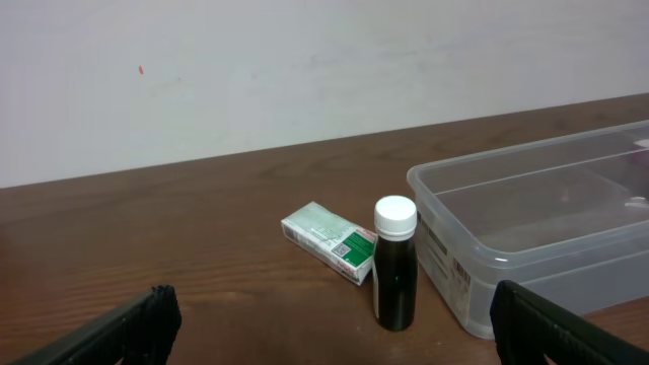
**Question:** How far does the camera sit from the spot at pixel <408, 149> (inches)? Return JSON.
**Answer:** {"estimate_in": 22.1}

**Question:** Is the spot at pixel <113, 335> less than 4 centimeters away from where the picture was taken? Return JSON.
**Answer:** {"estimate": false}

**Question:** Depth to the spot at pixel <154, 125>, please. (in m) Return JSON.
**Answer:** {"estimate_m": 0.570}

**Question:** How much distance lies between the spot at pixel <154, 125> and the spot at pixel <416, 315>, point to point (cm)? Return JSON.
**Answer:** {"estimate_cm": 52.1}

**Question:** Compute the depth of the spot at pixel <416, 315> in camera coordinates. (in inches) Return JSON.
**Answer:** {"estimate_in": 11.1}

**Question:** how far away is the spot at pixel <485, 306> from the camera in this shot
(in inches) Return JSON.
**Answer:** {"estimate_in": 9.4}

